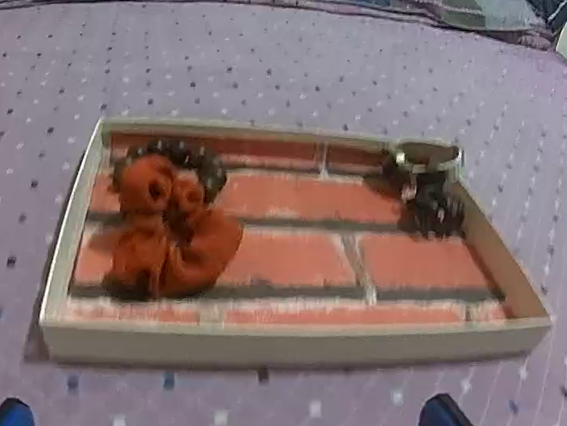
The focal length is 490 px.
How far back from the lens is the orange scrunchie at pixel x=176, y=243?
approx. 31.5 cm

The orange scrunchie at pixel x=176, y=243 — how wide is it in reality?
approx. 7.7 cm

